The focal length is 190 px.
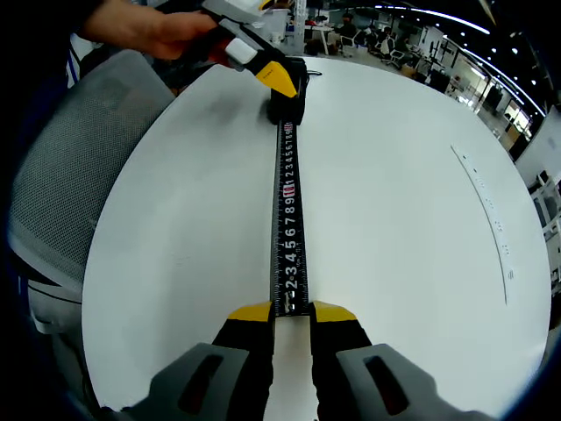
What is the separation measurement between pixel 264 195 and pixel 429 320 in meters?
0.200

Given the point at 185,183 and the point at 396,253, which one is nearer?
the point at 396,253

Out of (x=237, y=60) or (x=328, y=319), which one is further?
(x=237, y=60)

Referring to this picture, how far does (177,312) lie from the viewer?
0.119 m

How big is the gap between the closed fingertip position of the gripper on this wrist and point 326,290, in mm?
27

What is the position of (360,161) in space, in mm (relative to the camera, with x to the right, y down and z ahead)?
(84, -62, 198)

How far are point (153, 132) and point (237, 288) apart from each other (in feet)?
1.001

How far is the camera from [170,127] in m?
0.243

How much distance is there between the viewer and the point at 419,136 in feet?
0.787

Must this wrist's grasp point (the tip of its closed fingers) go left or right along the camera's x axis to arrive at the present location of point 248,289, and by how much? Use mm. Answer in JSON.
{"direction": "left", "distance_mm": 34}

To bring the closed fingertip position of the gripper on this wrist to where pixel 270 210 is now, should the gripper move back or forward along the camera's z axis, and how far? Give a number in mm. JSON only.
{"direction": "forward", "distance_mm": 41}

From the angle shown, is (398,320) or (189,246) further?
(189,246)

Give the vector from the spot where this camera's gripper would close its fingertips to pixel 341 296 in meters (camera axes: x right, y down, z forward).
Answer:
(0.037, 0.001, 0.005)

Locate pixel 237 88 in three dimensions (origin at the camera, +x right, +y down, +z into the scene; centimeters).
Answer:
(-10.2, -25.7, 30.4)

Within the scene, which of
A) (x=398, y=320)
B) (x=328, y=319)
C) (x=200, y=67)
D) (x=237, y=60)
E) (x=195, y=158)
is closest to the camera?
(x=328, y=319)

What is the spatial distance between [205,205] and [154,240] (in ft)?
0.214

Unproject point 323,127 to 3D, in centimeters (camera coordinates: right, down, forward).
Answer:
(4.7, -11.7, 22.8)

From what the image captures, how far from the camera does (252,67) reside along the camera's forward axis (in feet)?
0.511

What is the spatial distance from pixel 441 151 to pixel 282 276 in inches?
12.87

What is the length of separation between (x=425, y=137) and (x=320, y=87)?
0.727ft

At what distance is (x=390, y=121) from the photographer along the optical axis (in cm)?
25.2

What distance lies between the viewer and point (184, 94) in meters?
0.316

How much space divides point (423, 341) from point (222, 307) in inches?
7.05

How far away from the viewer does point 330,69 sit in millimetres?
377

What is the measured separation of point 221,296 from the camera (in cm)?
12.9

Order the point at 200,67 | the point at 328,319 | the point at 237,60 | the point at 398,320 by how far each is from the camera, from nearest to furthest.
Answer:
the point at 328,319, the point at 398,320, the point at 237,60, the point at 200,67

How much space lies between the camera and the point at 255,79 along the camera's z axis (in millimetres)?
327
